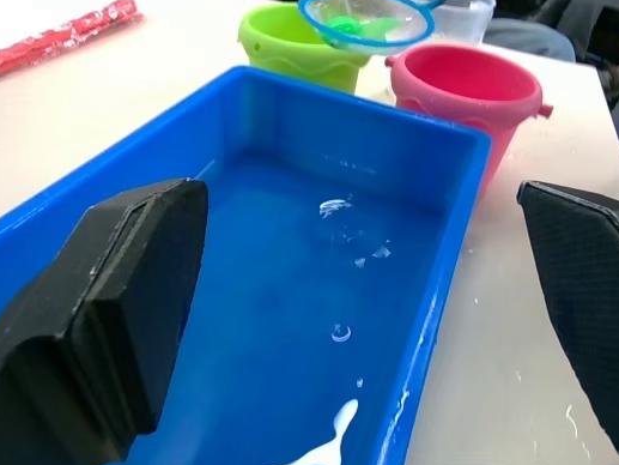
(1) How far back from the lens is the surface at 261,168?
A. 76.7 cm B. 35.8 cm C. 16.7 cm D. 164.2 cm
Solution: B.
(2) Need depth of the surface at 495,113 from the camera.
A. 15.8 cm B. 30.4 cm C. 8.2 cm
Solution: B.
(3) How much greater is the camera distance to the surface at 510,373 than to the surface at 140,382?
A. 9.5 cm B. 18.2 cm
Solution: B.
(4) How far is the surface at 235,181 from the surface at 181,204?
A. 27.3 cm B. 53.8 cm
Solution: A.
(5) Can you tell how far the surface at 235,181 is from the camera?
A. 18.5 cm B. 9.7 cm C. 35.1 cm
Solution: C.
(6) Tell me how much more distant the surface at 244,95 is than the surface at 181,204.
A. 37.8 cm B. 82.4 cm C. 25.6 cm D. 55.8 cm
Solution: C.
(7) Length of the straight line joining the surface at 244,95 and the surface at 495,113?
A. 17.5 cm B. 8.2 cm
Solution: A.
